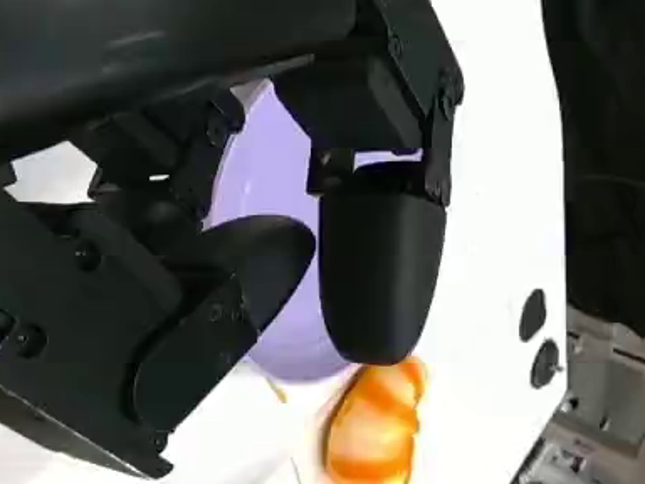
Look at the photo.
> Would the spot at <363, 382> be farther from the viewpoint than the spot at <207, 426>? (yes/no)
Yes.
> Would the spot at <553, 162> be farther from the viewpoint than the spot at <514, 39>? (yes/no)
Yes.
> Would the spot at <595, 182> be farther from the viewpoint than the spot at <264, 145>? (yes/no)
Yes.
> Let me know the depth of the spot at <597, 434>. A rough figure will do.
1.46 metres.
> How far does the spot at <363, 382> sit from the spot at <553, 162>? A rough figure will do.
0.32 metres.
